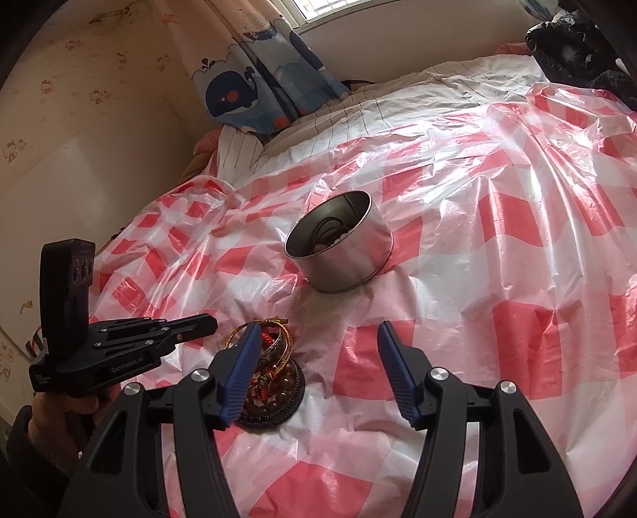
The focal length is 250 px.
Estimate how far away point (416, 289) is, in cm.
16.9
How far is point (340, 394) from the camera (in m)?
0.150
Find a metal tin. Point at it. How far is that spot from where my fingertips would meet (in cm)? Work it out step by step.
Where the fingertips would meet: pixel (322, 335), depth ≈ 12.9 cm
Metal tin: pixel (346, 265), depth ≈ 20.6 cm
Ahead = object depth - fingertip depth = 20.6 - 12.9 = 7.7 cm
Right of the fingertips ≈ 2.1 cm
Down from the fingertips ≈ -3.9 cm
Distance = sqrt(ahead^2 + right^2 + down^2) = sqrt(7.7^2 + 2.1^2 + (-3.9)^2) = 8.9 cm
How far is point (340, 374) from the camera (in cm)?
16.1
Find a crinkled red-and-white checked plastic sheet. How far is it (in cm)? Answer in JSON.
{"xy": [509, 207], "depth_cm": 15.3}
